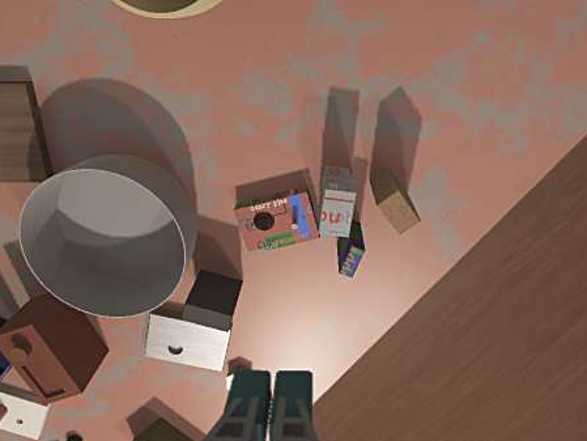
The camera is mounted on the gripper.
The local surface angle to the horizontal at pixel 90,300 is 89 degrees.
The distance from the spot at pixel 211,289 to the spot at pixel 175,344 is 4 inches.
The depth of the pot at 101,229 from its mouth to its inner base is 2 inches.
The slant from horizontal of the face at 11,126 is 0 degrees.
